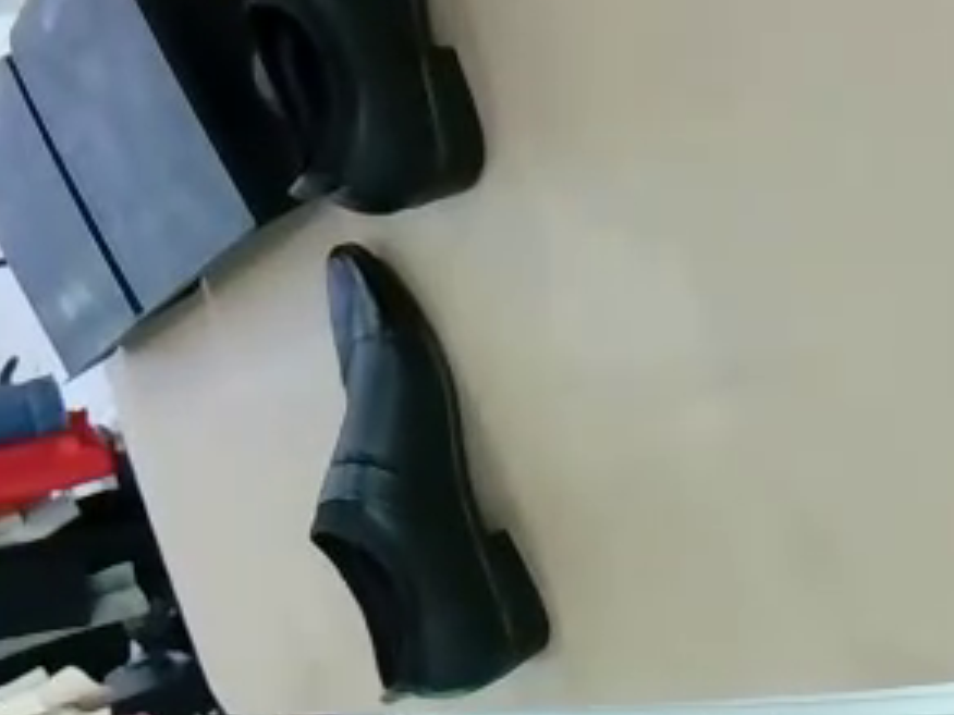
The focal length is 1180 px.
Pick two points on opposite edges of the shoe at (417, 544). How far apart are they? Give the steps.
True size: about 23.1 cm
Edge pixels: (333, 335), (476, 689)
Size in pixels = sqrt((476 - 333)^2 + (689 - 335)^2) = 382 px
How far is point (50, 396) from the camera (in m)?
1.83
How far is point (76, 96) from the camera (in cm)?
75.9
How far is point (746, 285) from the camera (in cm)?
51.5
